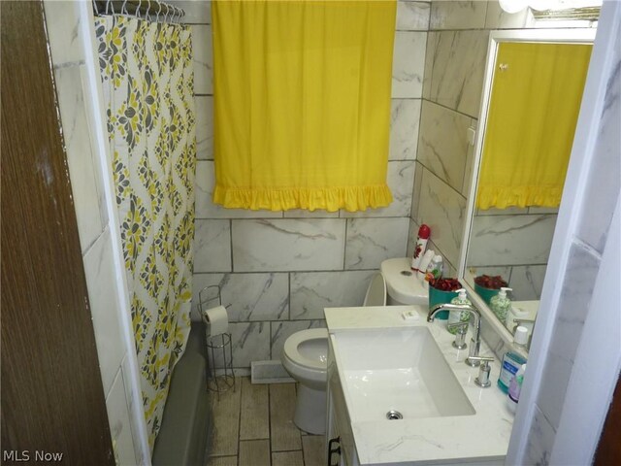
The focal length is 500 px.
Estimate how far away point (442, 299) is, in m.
2.014
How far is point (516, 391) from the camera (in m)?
1.593
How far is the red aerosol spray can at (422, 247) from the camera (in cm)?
252.7
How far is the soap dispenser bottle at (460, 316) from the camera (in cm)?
188.8
